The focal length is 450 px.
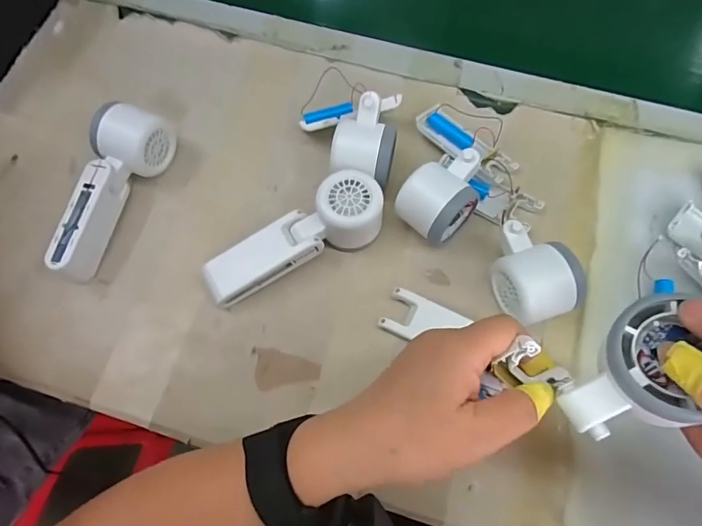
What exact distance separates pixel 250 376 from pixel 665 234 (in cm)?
39.1

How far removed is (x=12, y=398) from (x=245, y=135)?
38.4cm

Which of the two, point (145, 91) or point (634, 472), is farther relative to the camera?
point (145, 91)

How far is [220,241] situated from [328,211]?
114mm

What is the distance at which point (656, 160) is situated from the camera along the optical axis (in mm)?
436

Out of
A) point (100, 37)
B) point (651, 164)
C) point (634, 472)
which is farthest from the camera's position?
point (100, 37)

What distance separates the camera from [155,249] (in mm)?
416

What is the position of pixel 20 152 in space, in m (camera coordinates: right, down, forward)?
(-0.327, -0.109, 0.445)

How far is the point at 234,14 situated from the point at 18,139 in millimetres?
262

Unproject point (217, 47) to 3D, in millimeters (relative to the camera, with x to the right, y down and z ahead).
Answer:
(-144, -233, 485)

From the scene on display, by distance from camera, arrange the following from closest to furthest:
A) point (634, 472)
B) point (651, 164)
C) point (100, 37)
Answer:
point (634, 472), point (651, 164), point (100, 37)

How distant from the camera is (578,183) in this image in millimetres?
434

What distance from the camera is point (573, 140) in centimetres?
44.9

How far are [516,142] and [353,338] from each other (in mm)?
257

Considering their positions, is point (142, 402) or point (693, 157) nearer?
point (142, 402)

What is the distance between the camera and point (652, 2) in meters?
0.55

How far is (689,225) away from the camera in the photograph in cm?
40.0

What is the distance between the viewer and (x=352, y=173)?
1.282 feet

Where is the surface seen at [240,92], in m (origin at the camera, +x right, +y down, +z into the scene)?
(-0.118, -0.180, 0.477)

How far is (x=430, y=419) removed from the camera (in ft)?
0.70

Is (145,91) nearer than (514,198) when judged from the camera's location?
No

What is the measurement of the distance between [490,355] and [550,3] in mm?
575

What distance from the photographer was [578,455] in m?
0.35
